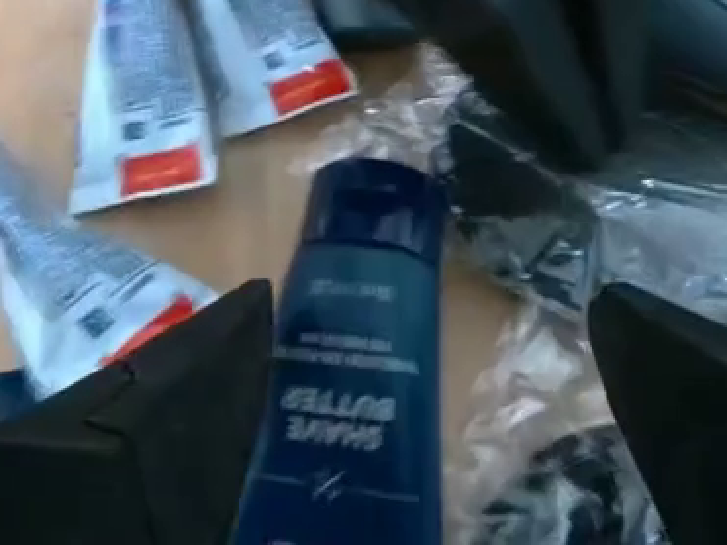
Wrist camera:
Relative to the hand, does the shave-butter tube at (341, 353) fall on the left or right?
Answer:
left
